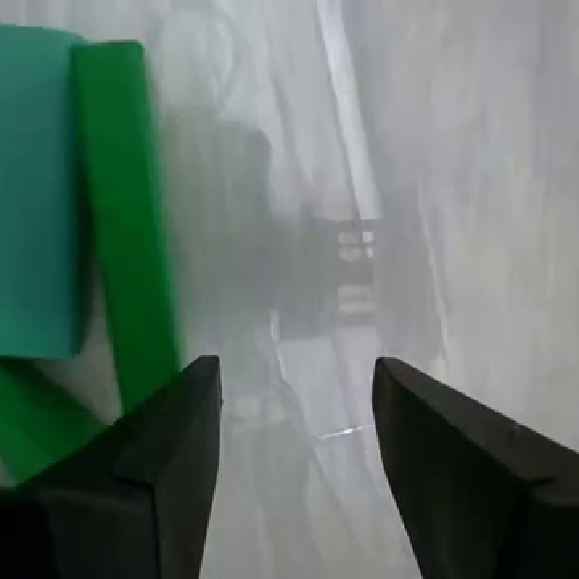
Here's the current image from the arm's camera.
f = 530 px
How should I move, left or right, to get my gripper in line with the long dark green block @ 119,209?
Left, that's it.
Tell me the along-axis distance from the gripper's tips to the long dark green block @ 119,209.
About 15 mm along the axis.
